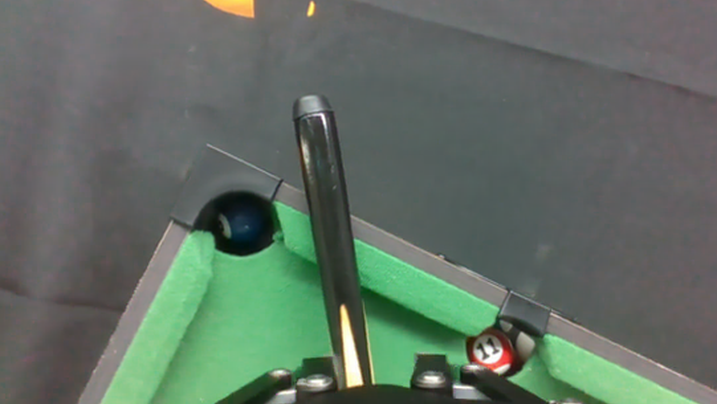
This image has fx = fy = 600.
(1) how far away is the surface at column 155, row 236 from the camera in this shot
Answer in a sentence.
Solution: The depth of the surface at column 155, row 236 is 34.8 centimeters.
(2) The surface at column 510, row 294 is it farther from camera than the surface at column 565, row 213? Write 1 for yes and 0 for no.
Solution: 0
(3) Camera-to-surface at column 74, row 80 range? Answer in a sentence.
Solution: In this image, the depth of the surface at column 74, row 80 is roughly 34.5 centimeters.
(4) What's the camera's distance to the surface at column 208, row 321? Answer in a sentence.
Solution: Along the camera's viewing axis, the surface at column 208, row 321 is 29.3 centimeters out.
